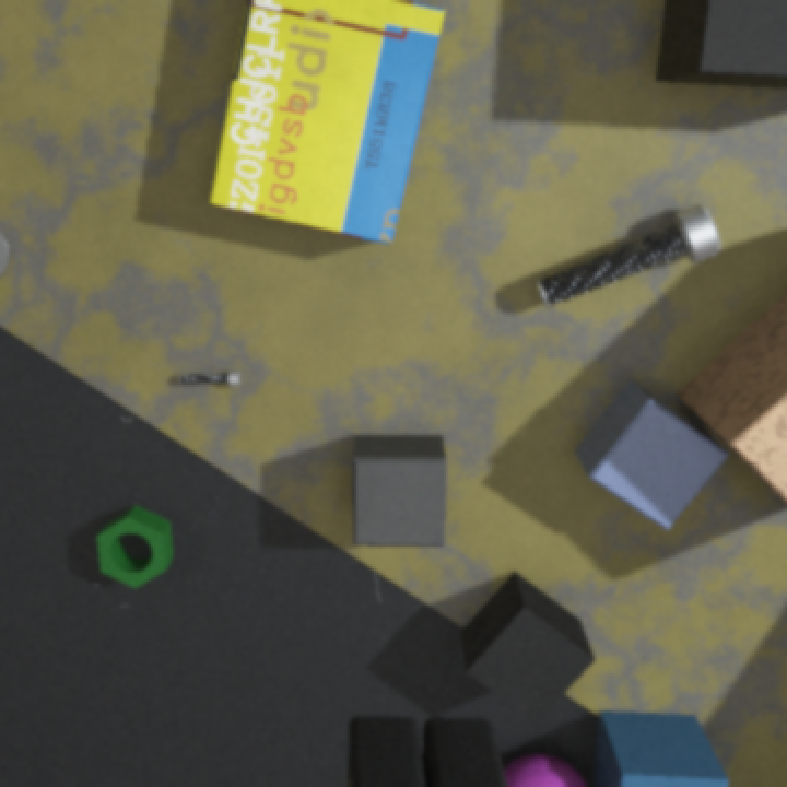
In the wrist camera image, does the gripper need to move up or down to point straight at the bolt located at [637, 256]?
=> Up.
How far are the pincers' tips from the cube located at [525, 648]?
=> 271 mm.
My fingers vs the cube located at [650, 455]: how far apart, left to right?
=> Right 96 mm.
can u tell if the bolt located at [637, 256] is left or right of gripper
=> Right.
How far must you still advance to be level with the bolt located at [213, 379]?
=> 275 mm.
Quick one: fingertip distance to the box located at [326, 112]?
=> 263 mm.
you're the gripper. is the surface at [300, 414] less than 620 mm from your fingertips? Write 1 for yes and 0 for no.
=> 1
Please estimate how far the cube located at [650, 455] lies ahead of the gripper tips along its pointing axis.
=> 238 mm.
